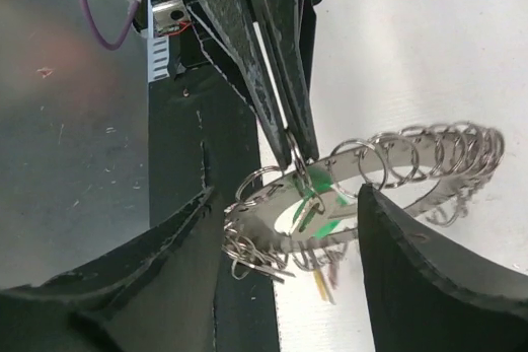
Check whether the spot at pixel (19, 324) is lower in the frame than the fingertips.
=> Yes.
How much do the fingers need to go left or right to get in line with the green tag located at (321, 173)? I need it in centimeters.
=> 1.2 cm to the right or so.
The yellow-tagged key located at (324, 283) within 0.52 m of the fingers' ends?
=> yes
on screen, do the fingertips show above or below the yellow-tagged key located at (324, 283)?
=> The fingertips appear above the yellow-tagged key located at (324, 283) in the image.
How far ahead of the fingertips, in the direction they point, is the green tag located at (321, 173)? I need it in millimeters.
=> I'd say 15 mm.
